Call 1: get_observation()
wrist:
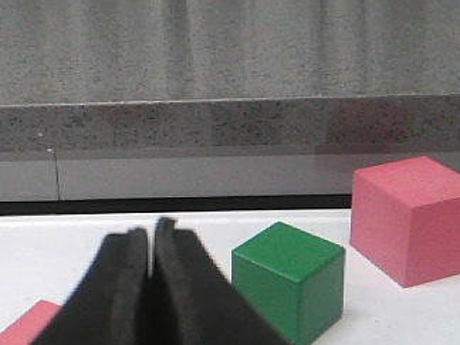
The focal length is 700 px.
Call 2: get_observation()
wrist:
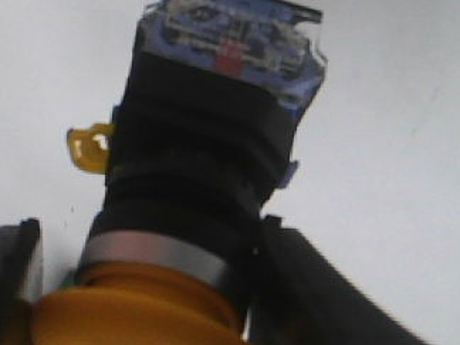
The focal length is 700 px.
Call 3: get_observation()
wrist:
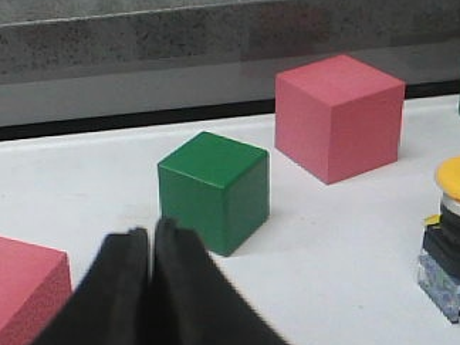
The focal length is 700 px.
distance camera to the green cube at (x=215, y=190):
39.2 cm
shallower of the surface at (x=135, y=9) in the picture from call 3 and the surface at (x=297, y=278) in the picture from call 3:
the surface at (x=297, y=278) in the picture from call 3
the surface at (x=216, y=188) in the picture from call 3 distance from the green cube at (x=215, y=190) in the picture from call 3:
0.2 cm
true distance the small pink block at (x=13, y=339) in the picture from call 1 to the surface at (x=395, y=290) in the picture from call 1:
25.5 cm
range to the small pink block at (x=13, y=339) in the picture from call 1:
32.9 cm
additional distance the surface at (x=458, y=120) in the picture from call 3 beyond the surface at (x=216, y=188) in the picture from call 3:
15.6 cm
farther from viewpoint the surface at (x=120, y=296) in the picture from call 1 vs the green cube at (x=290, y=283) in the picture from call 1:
the green cube at (x=290, y=283) in the picture from call 1
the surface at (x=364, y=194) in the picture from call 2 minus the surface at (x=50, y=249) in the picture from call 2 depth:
-4.1 cm
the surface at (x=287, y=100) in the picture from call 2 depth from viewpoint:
11.6 cm
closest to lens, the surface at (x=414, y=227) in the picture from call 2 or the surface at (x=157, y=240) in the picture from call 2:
the surface at (x=157, y=240) in the picture from call 2
